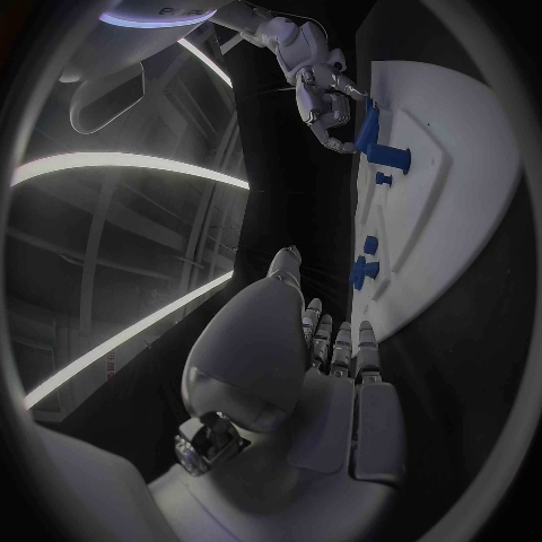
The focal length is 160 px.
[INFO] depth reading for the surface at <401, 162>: 4 in
